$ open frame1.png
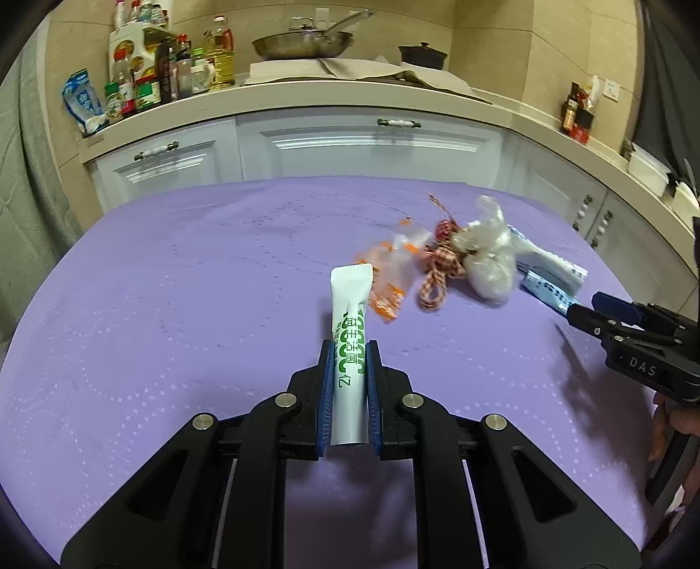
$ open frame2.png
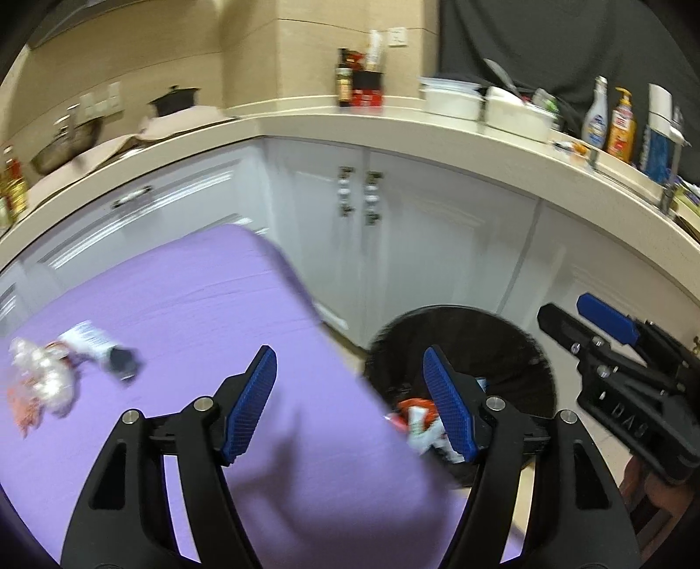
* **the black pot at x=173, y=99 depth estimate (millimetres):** 600
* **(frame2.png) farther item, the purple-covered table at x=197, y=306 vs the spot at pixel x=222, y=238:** spot at pixel x=222, y=238
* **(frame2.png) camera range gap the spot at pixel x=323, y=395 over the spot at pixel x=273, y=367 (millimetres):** 55
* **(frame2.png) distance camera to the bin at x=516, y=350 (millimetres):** 352
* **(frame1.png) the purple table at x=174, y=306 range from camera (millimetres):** 176
